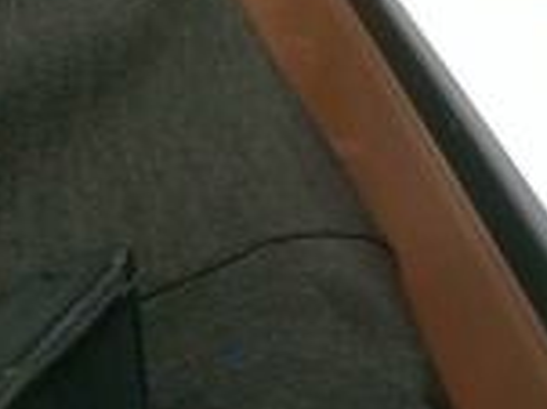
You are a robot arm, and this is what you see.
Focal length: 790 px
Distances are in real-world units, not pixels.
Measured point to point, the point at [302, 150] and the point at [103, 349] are 3.8 inches apart.
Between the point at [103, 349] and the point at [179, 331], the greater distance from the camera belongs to the point at [179, 331].
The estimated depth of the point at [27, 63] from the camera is 6.2 inches.
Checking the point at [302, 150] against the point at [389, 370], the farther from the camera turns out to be the point at [302, 150].
